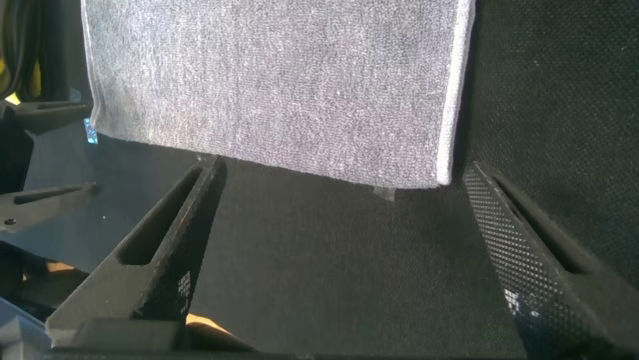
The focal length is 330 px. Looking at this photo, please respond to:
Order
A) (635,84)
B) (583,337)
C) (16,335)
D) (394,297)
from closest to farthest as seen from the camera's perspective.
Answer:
(583,337), (635,84), (394,297), (16,335)

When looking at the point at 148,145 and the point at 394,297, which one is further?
the point at 148,145

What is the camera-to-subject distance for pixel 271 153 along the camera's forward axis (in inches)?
8.95

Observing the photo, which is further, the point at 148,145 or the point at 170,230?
the point at 148,145

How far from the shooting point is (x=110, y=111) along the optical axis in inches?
12.00

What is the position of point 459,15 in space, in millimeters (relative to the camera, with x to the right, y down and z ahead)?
(71, -84, 161)

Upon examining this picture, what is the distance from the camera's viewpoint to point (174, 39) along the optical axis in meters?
0.250

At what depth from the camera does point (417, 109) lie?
0.177m

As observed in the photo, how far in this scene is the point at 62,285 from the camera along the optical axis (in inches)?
21.91

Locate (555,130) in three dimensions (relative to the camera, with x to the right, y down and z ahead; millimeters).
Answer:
(116, -26, 156)

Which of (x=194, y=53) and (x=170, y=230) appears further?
(x=194, y=53)

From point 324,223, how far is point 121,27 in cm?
24.2

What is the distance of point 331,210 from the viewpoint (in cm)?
22.5

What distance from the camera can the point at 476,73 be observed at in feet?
0.546

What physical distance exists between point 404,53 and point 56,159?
16.80 inches

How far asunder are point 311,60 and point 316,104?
27mm

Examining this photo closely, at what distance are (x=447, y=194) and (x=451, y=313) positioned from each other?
7.6 centimetres

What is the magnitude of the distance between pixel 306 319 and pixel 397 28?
0.216 m

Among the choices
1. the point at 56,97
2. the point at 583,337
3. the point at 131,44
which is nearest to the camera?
the point at 583,337

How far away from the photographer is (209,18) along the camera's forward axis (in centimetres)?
23.0

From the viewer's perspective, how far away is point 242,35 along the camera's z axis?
0.220 m

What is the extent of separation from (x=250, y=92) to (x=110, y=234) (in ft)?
0.879

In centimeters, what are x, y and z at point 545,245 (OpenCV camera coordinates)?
(6.2, 1.7, 8.7)
